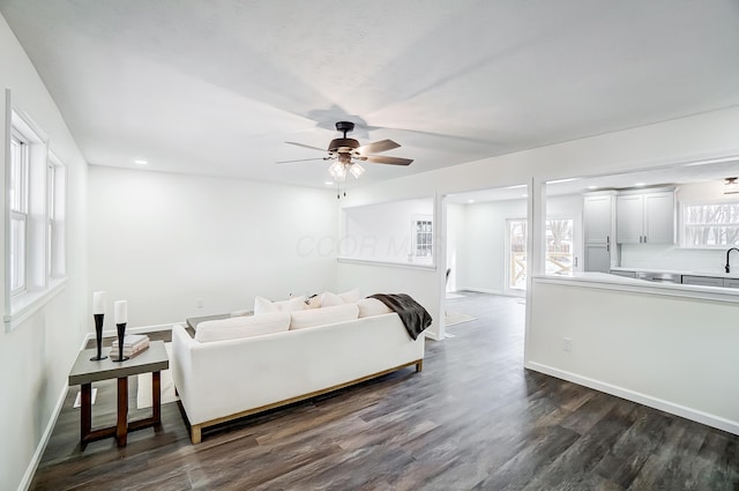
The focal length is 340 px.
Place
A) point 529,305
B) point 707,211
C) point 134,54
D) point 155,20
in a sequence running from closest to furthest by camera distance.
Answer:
point 155,20, point 134,54, point 529,305, point 707,211

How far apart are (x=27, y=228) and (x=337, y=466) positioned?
8.91 ft

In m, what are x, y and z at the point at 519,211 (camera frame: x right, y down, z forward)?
(3.75, -0.84, 8.59)

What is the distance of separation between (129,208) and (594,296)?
6.37 m

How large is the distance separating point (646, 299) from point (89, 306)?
698 centimetres

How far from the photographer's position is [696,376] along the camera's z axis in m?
2.92

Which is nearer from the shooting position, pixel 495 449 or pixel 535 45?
pixel 535 45

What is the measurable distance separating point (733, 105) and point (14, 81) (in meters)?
4.87

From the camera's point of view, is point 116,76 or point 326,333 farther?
point 326,333

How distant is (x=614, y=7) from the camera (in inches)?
63.5

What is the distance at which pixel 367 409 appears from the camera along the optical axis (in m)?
3.03

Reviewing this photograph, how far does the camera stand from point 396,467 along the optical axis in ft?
7.43

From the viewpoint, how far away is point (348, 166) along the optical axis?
3201 mm

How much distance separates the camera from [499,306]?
7.48 m

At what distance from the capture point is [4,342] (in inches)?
67.3

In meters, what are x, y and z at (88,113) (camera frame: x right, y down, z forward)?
(-2.50, -1.17, 3.04)

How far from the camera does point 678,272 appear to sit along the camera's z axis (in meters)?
5.76

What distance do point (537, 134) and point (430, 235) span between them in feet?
17.9

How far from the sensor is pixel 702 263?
18.9ft

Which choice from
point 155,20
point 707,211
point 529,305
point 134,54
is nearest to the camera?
point 155,20

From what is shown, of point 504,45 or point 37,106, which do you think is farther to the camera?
point 37,106

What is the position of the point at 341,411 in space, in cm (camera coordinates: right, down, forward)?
(-25, 146, 299)

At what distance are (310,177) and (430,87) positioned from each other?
3818mm
